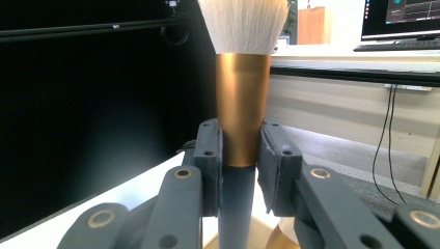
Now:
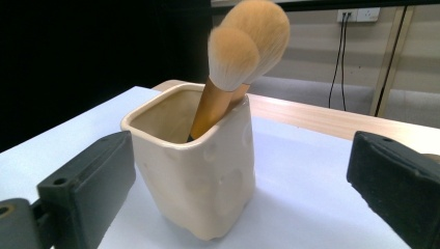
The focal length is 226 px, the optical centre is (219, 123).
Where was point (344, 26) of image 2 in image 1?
[392, 91]
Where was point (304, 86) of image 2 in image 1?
[345, 145]
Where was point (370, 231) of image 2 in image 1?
out of view
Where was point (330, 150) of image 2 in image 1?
out of view
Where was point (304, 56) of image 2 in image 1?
[347, 116]
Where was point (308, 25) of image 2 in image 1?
[353, 87]
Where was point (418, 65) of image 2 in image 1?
out of view
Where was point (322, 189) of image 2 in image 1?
out of view
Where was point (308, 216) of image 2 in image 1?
out of view
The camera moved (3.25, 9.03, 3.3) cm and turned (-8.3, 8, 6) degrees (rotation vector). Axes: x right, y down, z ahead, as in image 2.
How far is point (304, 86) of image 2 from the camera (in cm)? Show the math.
Same point in image 1: (345, 145)
Lens distortion: small
With the camera's turn undone = (345, 145) rotated by (8.3, -8, -6) degrees = (306, 101)
Disparity in y = 101 - 86 = 15 px
Pixels from centre = 101 - 123 = -22 px
Depth = (focal length · move down - pixels from centre · move ahead) / disparity = (226 · 9.03 - (-22) · 3.3) / 15 = (2040.78 - (-72.6)) / 15 = 2113.38 / 15 = 140.9 cm
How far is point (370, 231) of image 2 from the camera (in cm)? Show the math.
Same point in image 1: out of view, so can't triangulate
Depth by eye ≈ 17.9 cm
